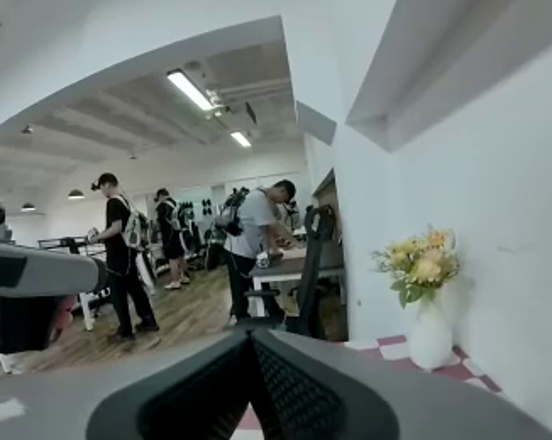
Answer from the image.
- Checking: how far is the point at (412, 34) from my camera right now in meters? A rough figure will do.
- Approx. 0.4 m.
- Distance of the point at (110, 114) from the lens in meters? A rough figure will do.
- Approx. 3.6 m.
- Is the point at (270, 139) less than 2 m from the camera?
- Nope.
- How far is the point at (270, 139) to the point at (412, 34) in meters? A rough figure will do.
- Approx. 4.2 m.
